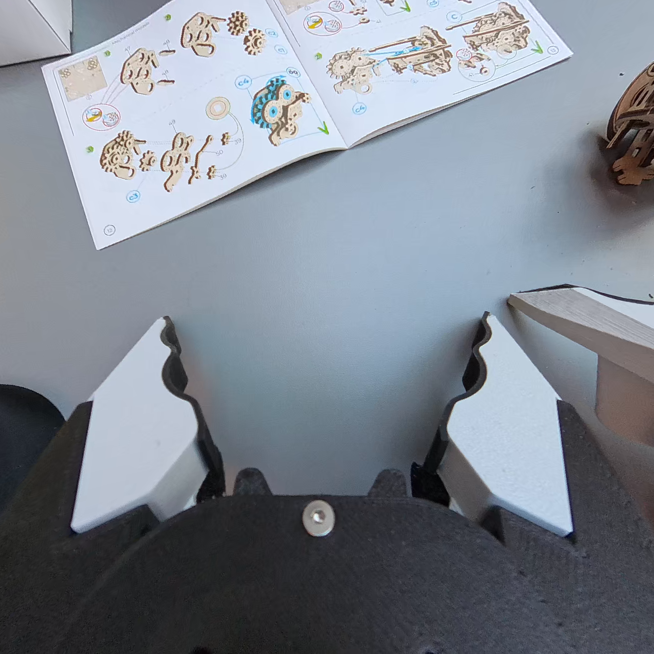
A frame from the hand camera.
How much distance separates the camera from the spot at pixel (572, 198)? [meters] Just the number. 0.152
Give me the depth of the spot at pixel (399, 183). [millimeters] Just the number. 156
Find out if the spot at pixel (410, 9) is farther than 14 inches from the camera No.
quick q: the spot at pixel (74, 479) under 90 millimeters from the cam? Yes.
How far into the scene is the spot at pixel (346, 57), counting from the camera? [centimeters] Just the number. 17.1
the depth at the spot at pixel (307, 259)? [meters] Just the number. 0.149
